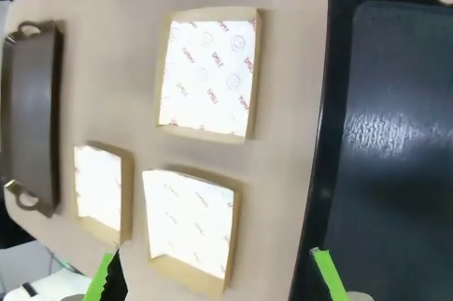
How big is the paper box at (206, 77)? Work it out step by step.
Actual size ≈ 15.7 cm
Opposite edges: (202, 138), (212, 7)
Size in pixels = √((212 − 202)² + (138 − 7)²) = 131 px
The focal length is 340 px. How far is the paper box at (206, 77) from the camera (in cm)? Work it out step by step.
Depth = focal length × actual size ÷ size in pixels = 340 × 15.7 ÷ 131 = 40.7 cm
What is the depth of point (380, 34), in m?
0.27
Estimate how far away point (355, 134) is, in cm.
30.1
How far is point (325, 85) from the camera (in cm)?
28.7
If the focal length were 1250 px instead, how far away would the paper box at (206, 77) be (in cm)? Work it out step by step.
Depth = focal length × actual size ÷ size in pixels = 1250 × 15.7 ÷ 131 = 149.8 cm
